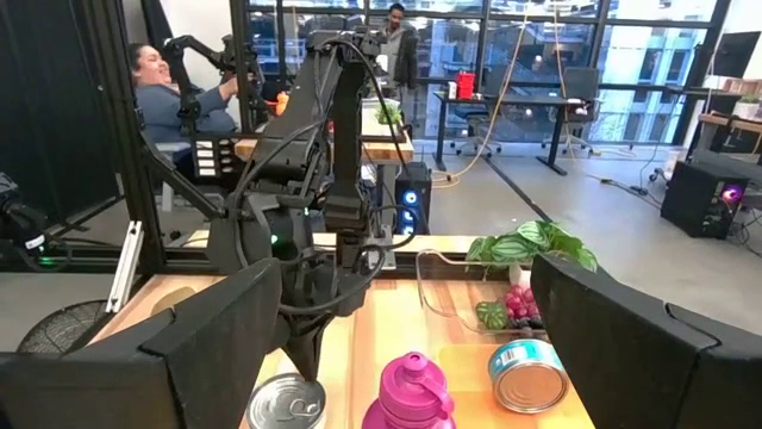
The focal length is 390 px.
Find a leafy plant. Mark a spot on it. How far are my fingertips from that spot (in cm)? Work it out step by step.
Where the fingertips would meet: pixel (415, 277), depth ≈ 10.9 cm
Leafy plant: pixel (538, 237), depth ≈ 61.7 cm
Ahead = object depth − fingertip depth = 61.7 − 10.9 = 50.8 cm
Right of the fingertips ≈ 24.6 cm
Down from the fingertips ≈ 2.4 cm
Total distance = √(ahead² + right² + down²) = √(50.8² + 24.6² + 2.4²) = 56.5 cm
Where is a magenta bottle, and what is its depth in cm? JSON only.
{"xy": [413, 405], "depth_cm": 25.0}
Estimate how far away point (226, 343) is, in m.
0.07
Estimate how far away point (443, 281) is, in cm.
71.4
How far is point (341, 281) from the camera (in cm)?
42.0
